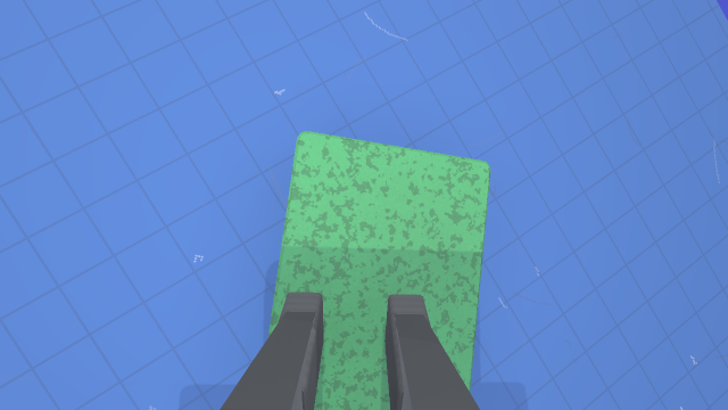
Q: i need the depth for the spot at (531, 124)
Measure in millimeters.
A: About 143 mm
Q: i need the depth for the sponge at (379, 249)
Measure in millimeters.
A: About 102 mm
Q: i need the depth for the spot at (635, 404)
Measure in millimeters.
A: About 143 mm
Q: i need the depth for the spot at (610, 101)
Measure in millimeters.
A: About 151 mm
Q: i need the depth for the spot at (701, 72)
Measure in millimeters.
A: About 160 mm
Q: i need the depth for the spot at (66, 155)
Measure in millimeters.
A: About 113 mm
